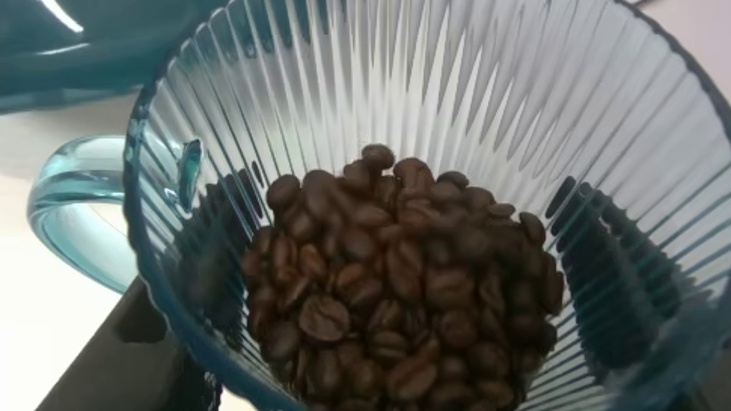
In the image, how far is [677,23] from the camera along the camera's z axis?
0.271 meters

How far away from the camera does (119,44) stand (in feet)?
0.818

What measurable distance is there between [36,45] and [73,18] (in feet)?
0.072

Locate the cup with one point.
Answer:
(565, 119)

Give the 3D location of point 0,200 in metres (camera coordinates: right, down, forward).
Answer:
(-0.172, -0.002, 0.228)

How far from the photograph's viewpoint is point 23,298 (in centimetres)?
22.9

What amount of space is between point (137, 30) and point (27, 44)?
0.165 ft

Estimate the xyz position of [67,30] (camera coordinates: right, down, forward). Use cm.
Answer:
(-14.7, -8.6, 24.1)

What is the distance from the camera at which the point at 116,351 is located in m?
0.076

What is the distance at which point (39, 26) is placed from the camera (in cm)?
23.6

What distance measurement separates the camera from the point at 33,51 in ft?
0.770

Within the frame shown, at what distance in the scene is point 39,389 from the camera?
0.229 m

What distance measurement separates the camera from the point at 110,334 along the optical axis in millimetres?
78
